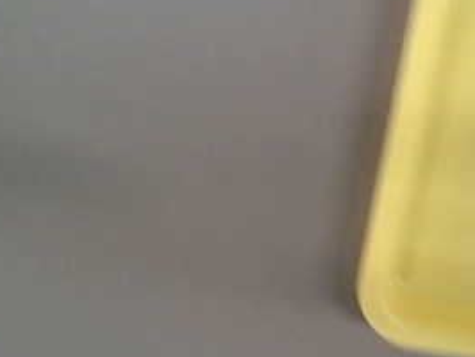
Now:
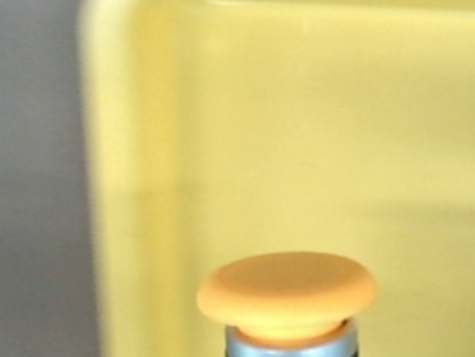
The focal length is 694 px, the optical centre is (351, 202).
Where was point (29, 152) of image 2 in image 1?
[343, 15]
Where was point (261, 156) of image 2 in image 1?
out of view
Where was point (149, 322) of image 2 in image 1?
[413, 145]
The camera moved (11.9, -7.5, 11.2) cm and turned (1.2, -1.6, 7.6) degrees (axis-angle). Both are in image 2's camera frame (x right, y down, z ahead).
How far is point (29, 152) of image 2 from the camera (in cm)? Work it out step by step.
Same point in image 1: (343, 15)
Lens distortion: small
With the camera's turn undone = (343, 15) rotated by (-1.2, 1.6, -7.6) degrees = (339, 32)
Parallax in x = 339 - 29 = 310 px
Pixels from centre = 339 - 351 = -12 px
Depth = (focal length · move right - pixels from centre · move ahead) / parallax = (694 · 11.9 - (-12) · 11.2) / 310 = (8258.6 - (-134.4)) / 310 = 8393 / 310 = 27.1 cm
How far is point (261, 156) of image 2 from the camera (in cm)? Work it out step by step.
Same point in image 1: out of view, so can't triangulate
Estimated depth ≈ 26.8 cm
